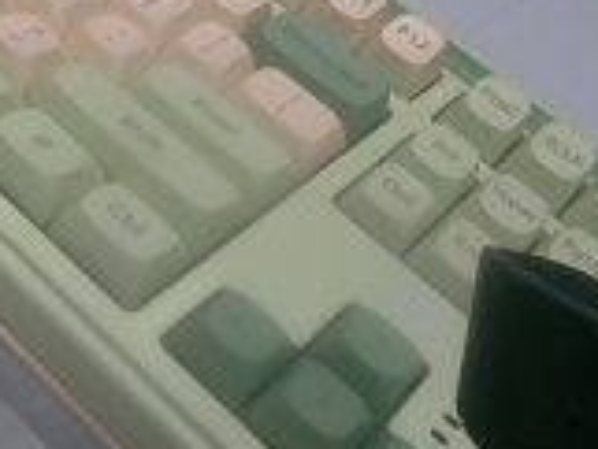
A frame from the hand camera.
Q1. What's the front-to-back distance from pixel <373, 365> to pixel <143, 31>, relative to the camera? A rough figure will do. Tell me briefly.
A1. By about 4 cm.

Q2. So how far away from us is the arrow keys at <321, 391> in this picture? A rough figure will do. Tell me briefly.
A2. Roughly 14 cm from the viewpoint.

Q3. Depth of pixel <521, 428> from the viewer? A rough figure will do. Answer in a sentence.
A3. That's 9 cm.

